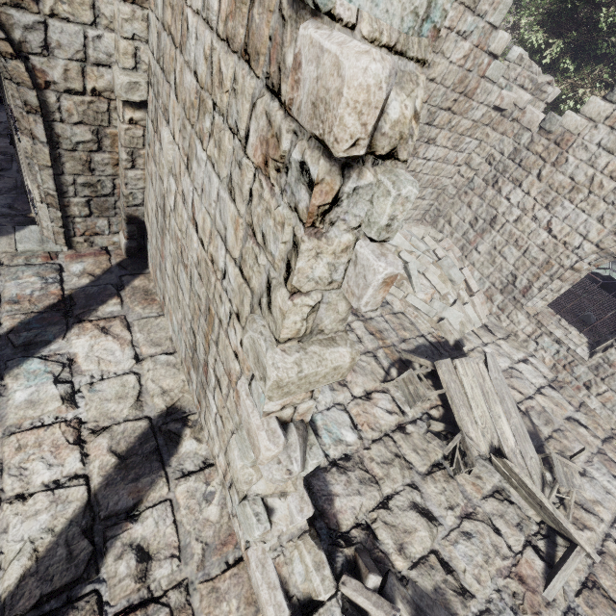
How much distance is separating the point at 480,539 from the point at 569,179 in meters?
8.82

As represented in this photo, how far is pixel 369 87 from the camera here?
3.92 ft

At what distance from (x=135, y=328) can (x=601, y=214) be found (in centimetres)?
1097

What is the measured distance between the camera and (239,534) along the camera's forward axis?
3.83 metres

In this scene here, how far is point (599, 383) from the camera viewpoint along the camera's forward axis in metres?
8.22

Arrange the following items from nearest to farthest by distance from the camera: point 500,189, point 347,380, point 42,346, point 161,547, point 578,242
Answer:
point 161,547 < point 42,346 < point 347,380 < point 578,242 < point 500,189

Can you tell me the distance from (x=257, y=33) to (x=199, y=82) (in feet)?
3.83

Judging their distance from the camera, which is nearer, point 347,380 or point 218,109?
point 218,109

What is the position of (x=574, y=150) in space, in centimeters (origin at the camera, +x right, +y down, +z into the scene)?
(690, -408, 799)

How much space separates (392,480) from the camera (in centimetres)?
514

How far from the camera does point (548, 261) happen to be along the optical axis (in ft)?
28.7

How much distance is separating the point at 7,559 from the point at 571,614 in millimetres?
7473

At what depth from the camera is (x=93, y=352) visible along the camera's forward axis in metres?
4.90

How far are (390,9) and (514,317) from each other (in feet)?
34.3

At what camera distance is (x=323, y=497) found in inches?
181

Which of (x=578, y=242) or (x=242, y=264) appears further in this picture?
(x=578, y=242)

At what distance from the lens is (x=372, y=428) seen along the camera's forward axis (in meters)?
5.70

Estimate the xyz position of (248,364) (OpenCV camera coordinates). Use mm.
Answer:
(-516, 491, 2686)

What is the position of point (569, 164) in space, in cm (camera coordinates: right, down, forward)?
(687, -378, 810)

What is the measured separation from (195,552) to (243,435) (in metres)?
2.01

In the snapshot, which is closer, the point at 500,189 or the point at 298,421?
the point at 298,421

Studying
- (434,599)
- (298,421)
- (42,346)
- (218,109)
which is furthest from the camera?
(42,346)

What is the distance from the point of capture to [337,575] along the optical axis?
4012 millimetres
